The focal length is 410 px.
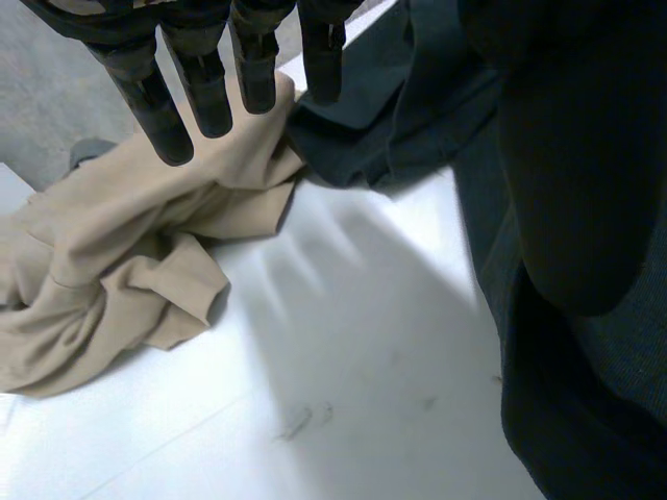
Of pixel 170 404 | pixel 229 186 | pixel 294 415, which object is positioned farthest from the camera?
pixel 229 186

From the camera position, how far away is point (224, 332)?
222 millimetres

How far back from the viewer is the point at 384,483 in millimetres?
131

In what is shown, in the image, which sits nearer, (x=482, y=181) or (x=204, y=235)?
(x=482, y=181)

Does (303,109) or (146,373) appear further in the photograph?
(303,109)

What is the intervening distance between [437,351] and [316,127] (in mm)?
188

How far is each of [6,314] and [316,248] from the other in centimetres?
18.8

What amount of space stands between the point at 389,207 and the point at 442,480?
0.146 meters

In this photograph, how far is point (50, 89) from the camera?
1.806ft

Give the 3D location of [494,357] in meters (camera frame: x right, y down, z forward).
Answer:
(0.057, 0.037, 0.145)

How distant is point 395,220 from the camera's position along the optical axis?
22.4 cm

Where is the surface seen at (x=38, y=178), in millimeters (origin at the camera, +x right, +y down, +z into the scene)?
(-438, -111, 599)

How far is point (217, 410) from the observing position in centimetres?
18.5

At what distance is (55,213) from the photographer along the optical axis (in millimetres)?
241

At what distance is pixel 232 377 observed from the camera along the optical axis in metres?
0.196

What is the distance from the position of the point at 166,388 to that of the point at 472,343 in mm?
156

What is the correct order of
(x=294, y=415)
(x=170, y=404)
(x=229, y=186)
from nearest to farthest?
(x=294, y=415)
(x=170, y=404)
(x=229, y=186)

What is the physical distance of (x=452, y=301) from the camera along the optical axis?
16.9cm

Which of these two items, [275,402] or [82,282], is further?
[82,282]

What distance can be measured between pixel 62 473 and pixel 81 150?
0.369 m

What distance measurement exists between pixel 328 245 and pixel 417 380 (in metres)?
0.104

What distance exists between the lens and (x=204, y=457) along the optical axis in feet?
0.559

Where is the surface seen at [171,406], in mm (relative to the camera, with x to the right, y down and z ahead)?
(-81, 76, 201)
